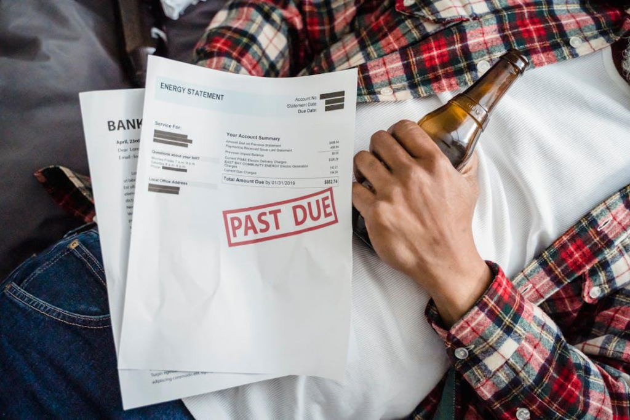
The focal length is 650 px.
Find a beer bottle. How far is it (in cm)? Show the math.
Location: (464, 117)
Endpoints: (358, 234), (522, 55)
Size in pixels = √((522 - 358)² + (234 - 55)²) = 243 px
Real size ≈ 22.5 cm
Distance = focal length × real size / size in pixels = 650 × 22.5 / 243 = 60.2 cm
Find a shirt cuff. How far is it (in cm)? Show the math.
Location: (486, 329)
Endpoints: (456, 369), (516, 288)
Size in pixels = √((516 - 456)² + (369 - 288)²) = 101 px
Real size ≈ 9.5 cm
Distance = focal length × real size / size in pixels = 650 × 9.5 / 101 = 61.1 cm
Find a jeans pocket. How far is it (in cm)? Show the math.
Location: (66, 282)
Endpoints: (5, 291), (104, 276)
Size in pixels = √((104 - 5)² + (291 - 276)²) = 100 px
Real size ≈ 9.9 cm
Distance = focal length × real size / size in pixels = 650 × 9.9 / 100 = 64.3 cm
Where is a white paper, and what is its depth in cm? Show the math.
Location: (232, 248)
Endpoints: (232, 371), (252, 77)
Size in pixels = √((252 - 232)² + (371 - 77)²) = 295 px
Real size ≈ 27.5 cm
Distance = focal length × real size / size in pixels = 650 × 27.5 / 295 = 60.6 cm
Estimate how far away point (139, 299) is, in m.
0.59
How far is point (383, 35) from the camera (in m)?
0.72
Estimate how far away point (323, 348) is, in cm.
59.4
